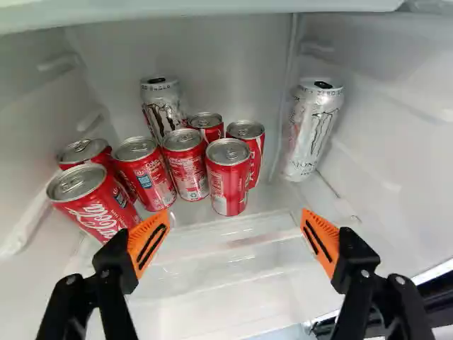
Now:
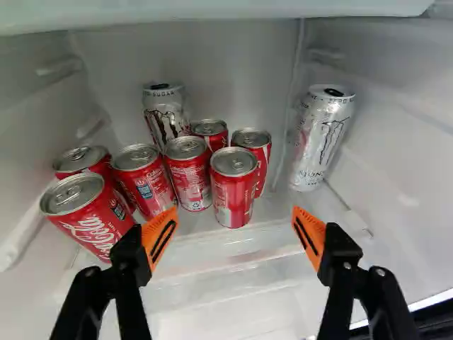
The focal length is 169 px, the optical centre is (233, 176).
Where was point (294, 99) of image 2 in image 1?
[288, 92]
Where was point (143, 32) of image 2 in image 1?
[139, 28]
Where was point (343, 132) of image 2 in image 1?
[332, 123]
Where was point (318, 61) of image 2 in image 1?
[311, 54]
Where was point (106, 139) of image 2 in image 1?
[106, 132]
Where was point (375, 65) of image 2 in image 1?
[362, 58]
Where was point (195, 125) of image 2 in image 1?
[192, 118]
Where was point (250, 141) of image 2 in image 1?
[244, 133]
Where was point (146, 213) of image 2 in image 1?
[146, 203]
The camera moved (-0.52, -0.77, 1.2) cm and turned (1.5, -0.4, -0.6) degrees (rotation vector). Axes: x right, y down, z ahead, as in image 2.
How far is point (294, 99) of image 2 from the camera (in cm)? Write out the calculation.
In image 1: (288, 92)
Lens distortion: small
Corrected for the turn = (288, 92) rotated by (-1.5, 0.4, 0.6) degrees = (289, 98)
Parallax in x = 289 − 294 = -5 px, too small to triangulate
Depth by eye ≈ 35.3 cm
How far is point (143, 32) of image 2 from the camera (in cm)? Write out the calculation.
In image 1: (139, 28)
Lens distortion: small
Corrected for the turn = (139, 28) rotated by (-1.5, 0.4, 0.6) degrees = (144, 35)
Parallax in y = 35 − 32 = 3 px, too small to triangulate
Depth by eye ≈ 26.3 cm
